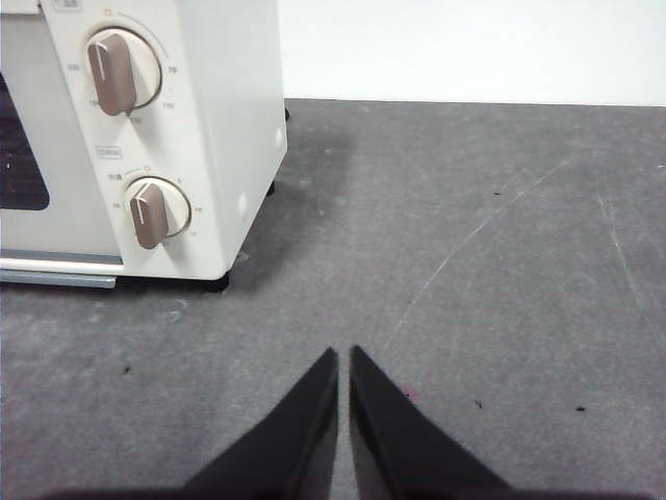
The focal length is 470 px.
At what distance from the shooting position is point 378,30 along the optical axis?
63.4cm

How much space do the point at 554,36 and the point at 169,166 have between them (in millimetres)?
572

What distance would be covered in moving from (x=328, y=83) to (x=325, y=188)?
0.945 ft

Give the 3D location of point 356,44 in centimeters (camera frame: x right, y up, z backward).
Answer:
(2.1, 28.1, -64.6)

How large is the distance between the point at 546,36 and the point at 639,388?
0.516 m

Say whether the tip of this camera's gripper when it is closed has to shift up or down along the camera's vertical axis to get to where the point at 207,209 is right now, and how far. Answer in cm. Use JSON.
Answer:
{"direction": "up", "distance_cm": 5.1}

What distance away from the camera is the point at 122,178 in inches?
10.01

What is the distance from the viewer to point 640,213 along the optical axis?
16.37 inches

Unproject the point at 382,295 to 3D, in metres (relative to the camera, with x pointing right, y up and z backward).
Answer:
(0.028, -0.032, -0.321)

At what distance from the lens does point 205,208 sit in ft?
0.861

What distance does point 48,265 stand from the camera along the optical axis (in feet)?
0.968

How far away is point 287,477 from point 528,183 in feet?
1.476

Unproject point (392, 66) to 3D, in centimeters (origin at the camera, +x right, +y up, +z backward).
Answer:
(7.2, 25.5, -65.8)

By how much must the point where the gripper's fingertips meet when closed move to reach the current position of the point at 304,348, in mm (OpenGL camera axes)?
(-23, -30, -157)

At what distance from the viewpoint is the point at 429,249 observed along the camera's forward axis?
36.8 centimetres

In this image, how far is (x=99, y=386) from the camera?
256 millimetres

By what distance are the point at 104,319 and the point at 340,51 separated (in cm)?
49.9

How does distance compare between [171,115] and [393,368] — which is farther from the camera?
[393,368]

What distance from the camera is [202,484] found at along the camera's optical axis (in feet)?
0.219

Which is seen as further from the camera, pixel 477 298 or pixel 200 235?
pixel 477 298

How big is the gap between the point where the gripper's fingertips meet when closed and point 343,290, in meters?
0.202

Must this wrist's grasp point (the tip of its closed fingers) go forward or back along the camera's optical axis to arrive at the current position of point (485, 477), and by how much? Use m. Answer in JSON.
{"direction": "back", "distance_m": 0.056}

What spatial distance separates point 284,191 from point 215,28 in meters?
0.212

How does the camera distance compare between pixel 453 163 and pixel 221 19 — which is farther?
pixel 453 163

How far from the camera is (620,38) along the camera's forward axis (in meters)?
0.609

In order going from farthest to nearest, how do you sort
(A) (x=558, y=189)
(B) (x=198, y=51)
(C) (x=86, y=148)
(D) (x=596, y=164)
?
(D) (x=596, y=164)
(A) (x=558, y=189)
(C) (x=86, y=148)
(B) (x=198, y=51)

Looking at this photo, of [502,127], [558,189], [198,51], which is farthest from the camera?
[502,127]
